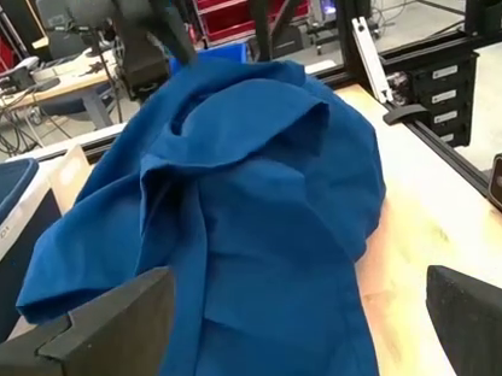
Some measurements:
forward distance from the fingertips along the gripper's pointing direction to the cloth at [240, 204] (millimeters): 127
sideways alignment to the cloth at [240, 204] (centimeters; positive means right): -3
